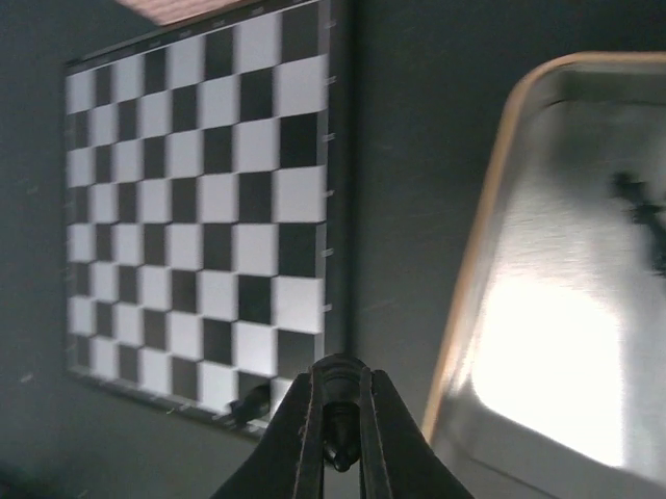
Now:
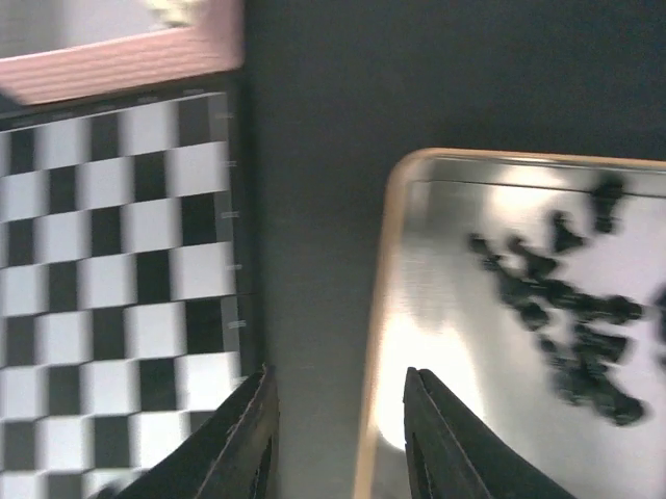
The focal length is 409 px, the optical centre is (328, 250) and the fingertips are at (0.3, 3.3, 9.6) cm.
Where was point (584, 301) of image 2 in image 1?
out of view
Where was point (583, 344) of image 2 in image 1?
out of view
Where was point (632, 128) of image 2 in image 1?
out of view
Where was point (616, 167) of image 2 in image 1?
out of view
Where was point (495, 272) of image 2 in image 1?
[650, 228]
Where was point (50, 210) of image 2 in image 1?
[173, 129]
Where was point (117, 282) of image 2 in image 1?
[224, 200]
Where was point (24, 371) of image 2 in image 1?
[156, 270]
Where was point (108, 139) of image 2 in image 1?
[224, 56]
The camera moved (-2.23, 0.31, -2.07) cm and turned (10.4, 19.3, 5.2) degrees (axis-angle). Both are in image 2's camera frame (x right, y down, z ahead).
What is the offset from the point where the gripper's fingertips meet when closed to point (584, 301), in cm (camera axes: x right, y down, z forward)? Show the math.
Match in image 1: out of view, so can't triangulate
Depth ≈ 21.4 cm
Right of the camera ≈ 13.6 cm
Down from the camera ≈ 2.7 cm
Offset = (right, down, depth) - fingertips = (13.6, 2.7, 21.4) - (0.3, 3.3, 9.6) = (13.3, -0.6, 11.8) cm
Between the fingers? no
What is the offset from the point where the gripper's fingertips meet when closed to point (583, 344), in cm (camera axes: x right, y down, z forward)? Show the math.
Match in image 1: out of view, so can't triangulate
Depth ≈ 21.2 cm
Right of the camera ≈ 13.4 cm
Down from the camera ≈ 4.9 cm
Offset = (right, down, depth) - fingertips = (13.4, 4.9, 21.2) - (0.3, 3.3, 9.6) = (13.1, 1.6, 11.6) cm
Between the fingers? no
